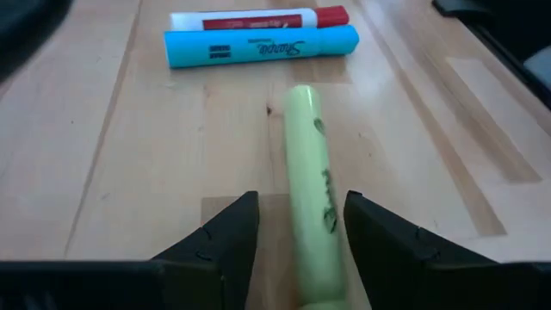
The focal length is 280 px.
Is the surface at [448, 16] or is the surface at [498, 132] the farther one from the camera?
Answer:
The surface at [448, 16] is the farther one.
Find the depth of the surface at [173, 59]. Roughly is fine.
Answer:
It's about 14 centimeters away.
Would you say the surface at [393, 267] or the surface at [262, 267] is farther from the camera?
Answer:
The surface at [262, 267] sits farther back.
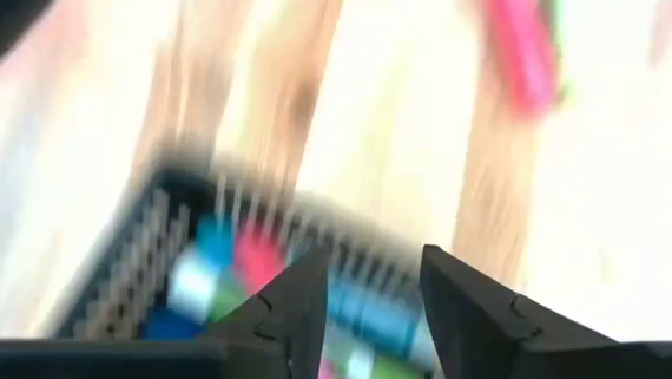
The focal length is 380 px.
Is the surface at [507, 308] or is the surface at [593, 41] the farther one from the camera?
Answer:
The surface at [593, 41] is the farther one.
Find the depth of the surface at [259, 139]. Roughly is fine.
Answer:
It's about 19 centimeters away.
